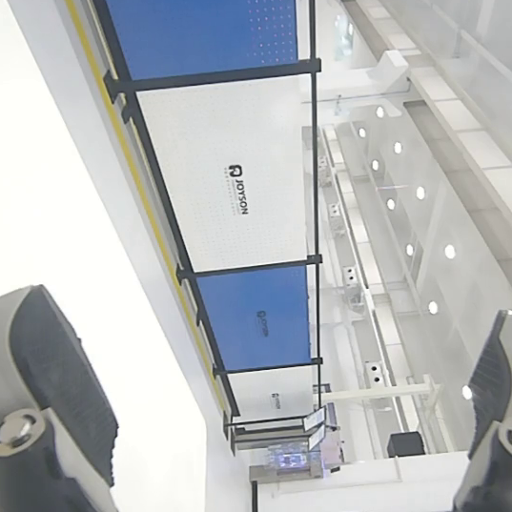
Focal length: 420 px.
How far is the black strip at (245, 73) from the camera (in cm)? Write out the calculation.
Physical size ≈ 109.0 cm
Opposite edges: (116, 88), (321, 65)
Apparent size = √((321 - 116)² + (88 - 65)²) = 206 px
Depth = focal length · physical size / apparent size = 420 · 109.0 / 206 = 222.2 cm
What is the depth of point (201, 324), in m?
3.472
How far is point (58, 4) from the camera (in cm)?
173.7
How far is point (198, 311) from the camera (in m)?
3.335
